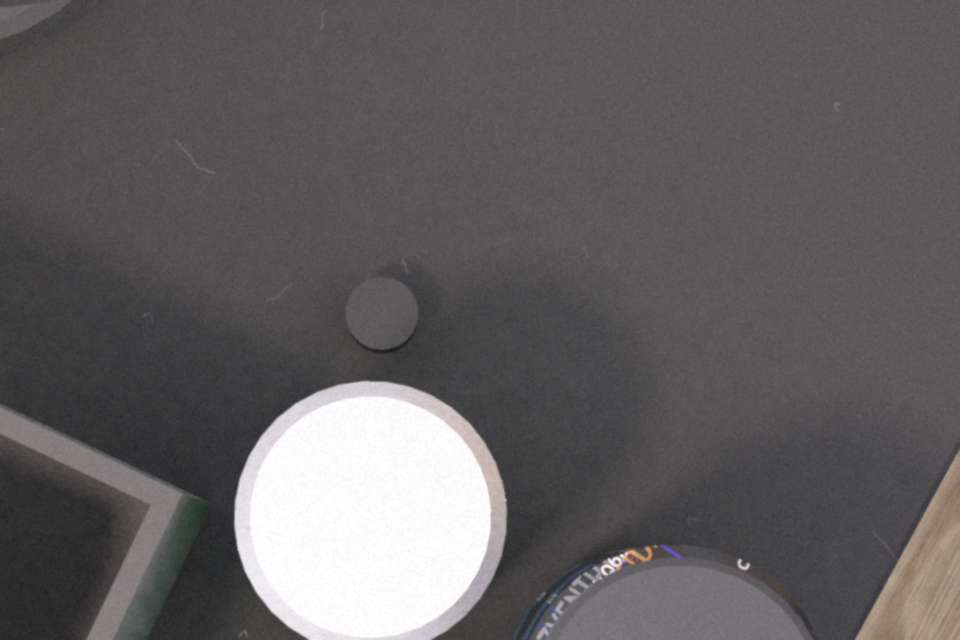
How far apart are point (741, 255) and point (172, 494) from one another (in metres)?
0.204

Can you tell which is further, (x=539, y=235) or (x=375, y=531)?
(x=539, y=235)

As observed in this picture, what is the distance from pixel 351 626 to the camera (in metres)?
0.821

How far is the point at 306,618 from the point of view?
0.821 metres

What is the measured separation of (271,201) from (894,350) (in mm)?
179

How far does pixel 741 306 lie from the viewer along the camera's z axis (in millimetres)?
951

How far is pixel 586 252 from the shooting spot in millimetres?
951

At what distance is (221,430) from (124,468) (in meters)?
0.122

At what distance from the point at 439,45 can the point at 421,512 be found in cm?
18.0

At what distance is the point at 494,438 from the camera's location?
3.107ft

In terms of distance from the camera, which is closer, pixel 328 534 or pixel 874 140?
pixel 328 534

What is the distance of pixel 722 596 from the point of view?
31.80 inches

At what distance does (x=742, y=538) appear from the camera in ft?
3.104

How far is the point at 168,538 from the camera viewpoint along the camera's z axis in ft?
2.780

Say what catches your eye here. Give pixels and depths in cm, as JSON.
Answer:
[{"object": "can", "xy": [370, 515], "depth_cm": 82.3}]

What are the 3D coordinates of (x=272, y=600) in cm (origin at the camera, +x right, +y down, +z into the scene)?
(-5.0, 6.8, 82.3)

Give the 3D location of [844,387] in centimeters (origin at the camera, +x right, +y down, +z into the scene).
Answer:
(10.2, 1.9, 95.0)
